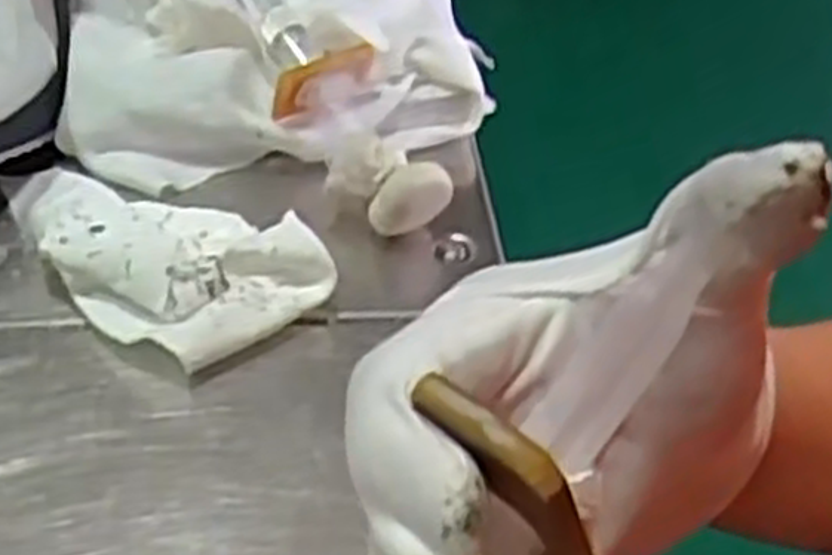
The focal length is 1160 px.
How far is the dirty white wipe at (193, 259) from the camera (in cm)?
42.7
